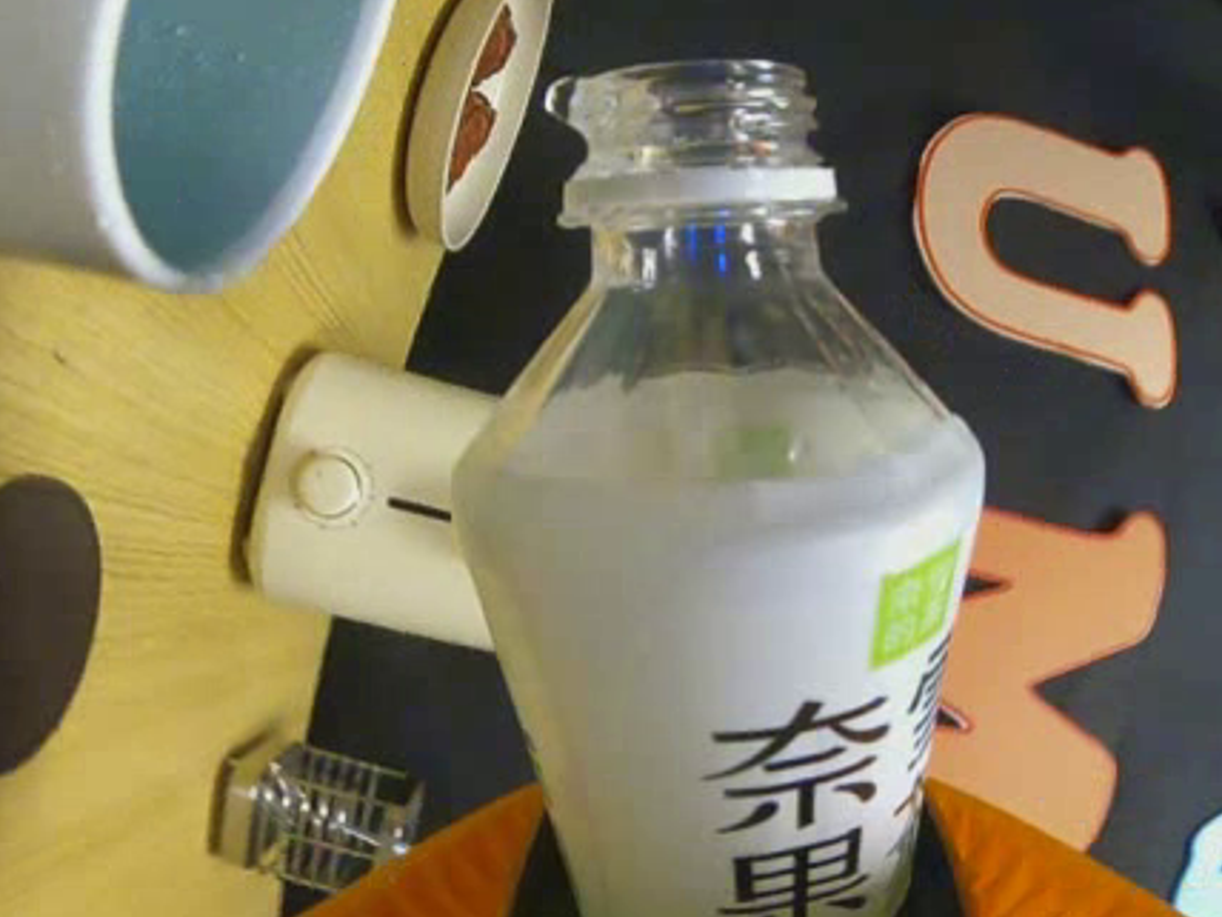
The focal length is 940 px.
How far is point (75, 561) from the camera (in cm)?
23.8
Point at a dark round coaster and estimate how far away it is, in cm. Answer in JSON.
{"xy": [7, 601], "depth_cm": 19.9}
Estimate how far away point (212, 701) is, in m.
0.355
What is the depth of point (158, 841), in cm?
30.1
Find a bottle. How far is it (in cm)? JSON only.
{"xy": [718, 467], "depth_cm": 8.4}
